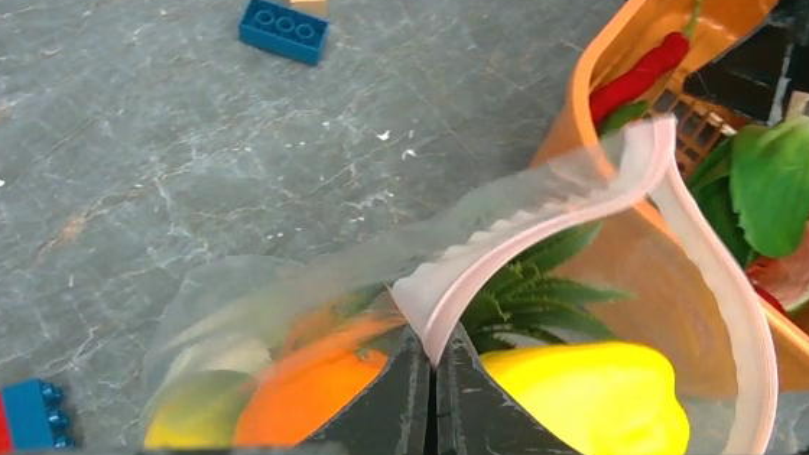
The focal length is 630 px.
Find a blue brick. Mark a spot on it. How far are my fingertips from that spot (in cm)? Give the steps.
Where the fingertips would meet: pixel (434, 335), depth: about 14.9 cm
Blue brick: pixel (278, 28), depth: about 48.2 cm
Forward = object depth - fingertip depth = 48.2 - 14.9 = 33.3 cm
Right of the fingertips: about -12.6 cm
Down from the fingertips: about -19.7 cm
Straight-line distance = sqrt(forward^2 + right^2 + down^2) = sqrt(33.3^2 + (-12.6)^2 + (-19.7)^2) = 40.7 cm
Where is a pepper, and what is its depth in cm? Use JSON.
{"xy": [656, 64], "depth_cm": 51.3}
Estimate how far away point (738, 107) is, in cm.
41.5
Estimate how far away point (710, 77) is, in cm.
42.3
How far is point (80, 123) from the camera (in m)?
0.437
